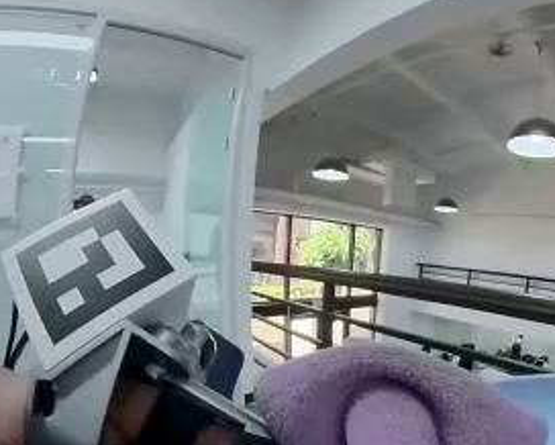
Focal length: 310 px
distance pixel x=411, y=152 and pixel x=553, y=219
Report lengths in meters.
3.33
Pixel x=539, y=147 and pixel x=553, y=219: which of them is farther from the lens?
pixel x=553, y=219
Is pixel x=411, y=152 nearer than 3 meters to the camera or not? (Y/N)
N
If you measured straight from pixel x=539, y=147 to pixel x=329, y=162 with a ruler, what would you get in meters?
2.94
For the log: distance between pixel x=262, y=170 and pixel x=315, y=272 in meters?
4.26
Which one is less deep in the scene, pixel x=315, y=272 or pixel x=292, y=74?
pixel x=315, y=272
